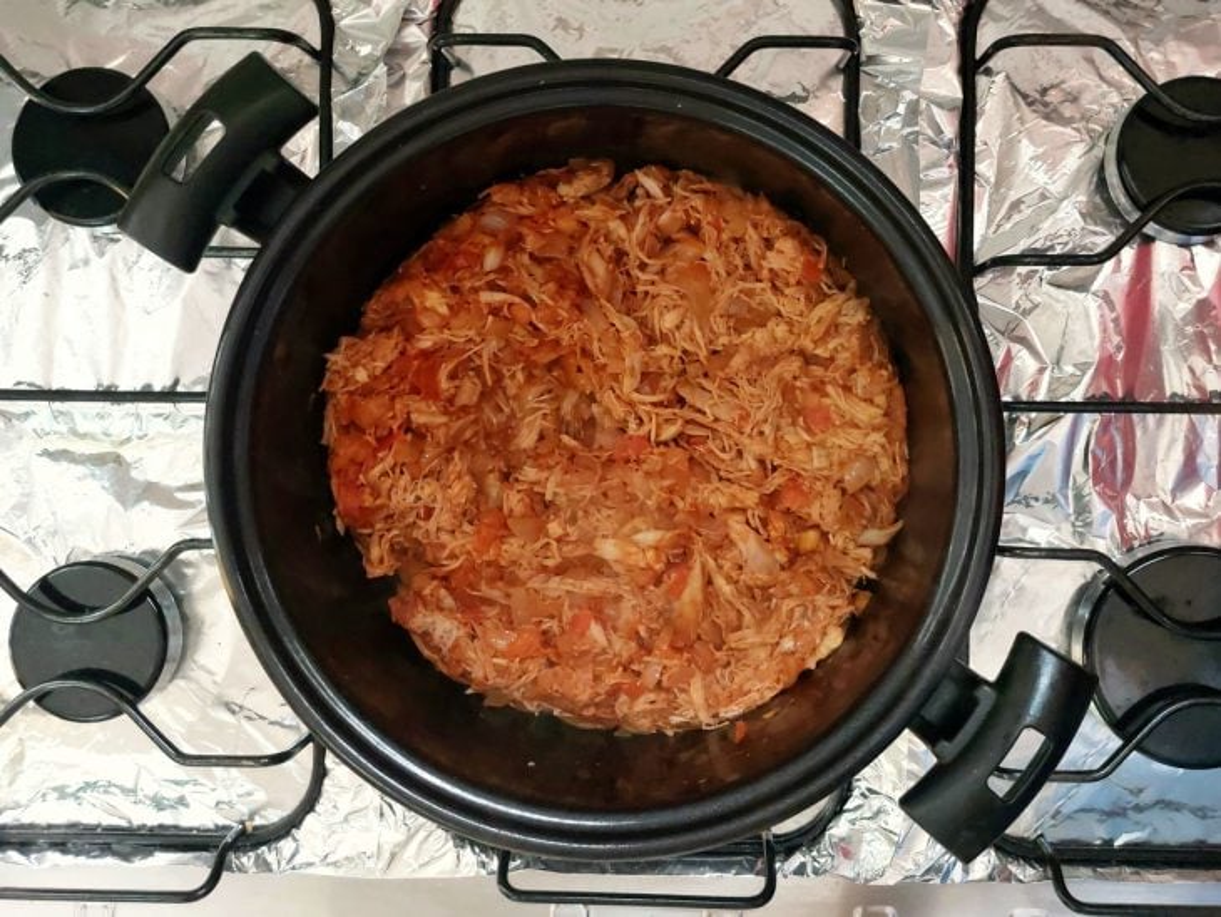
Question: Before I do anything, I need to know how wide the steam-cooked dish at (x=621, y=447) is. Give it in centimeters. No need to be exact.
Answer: 20 centimeters wide.

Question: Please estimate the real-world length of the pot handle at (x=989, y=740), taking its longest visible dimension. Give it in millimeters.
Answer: Roughly 68 millimeters.

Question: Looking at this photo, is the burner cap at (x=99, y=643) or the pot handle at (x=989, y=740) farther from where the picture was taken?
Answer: The burner cap is the farther one.

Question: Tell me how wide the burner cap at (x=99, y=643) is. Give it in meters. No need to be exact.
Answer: I'd put it at 0.06 meters.

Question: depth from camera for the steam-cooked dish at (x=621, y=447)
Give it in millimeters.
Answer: It's 509 millimeters away.

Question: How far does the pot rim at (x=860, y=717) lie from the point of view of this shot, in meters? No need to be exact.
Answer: I'd estimate 0.46 meters.

